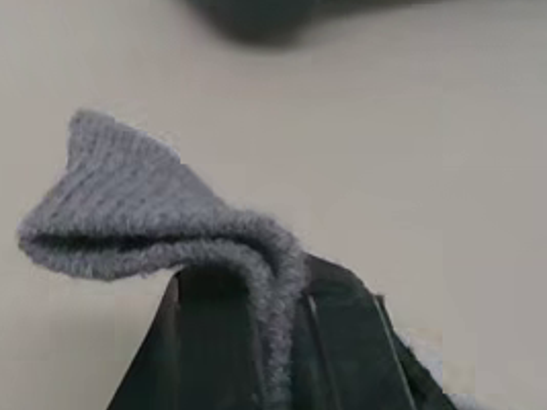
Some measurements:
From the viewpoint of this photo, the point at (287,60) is 0.30 m away.
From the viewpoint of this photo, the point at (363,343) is 0.07 m away.
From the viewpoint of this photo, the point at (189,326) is 0.07 m away.
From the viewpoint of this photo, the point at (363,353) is 0.07 m away.
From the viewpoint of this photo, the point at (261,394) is 0.06 m away.
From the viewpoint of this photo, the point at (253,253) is 0.08 m away.
